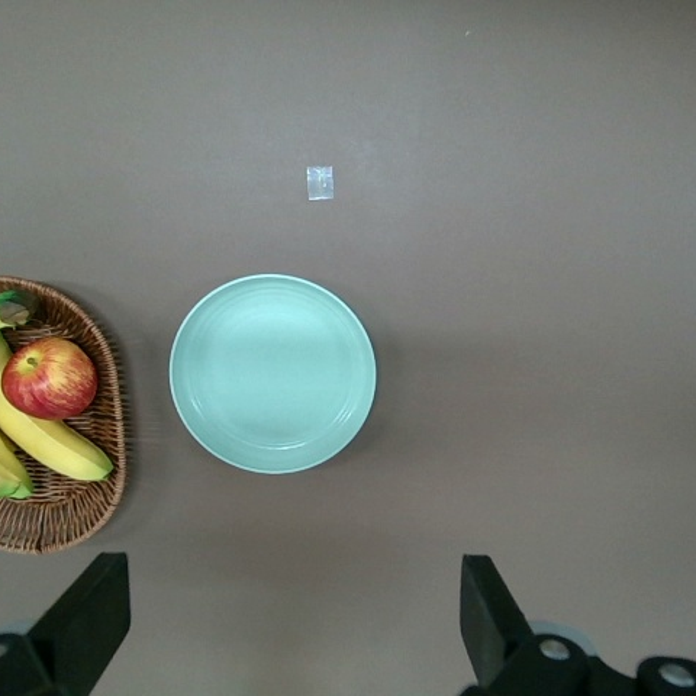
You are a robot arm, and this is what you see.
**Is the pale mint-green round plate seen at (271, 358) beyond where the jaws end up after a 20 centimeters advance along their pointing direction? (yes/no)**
Yes.

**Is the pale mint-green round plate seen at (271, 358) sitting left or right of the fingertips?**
left

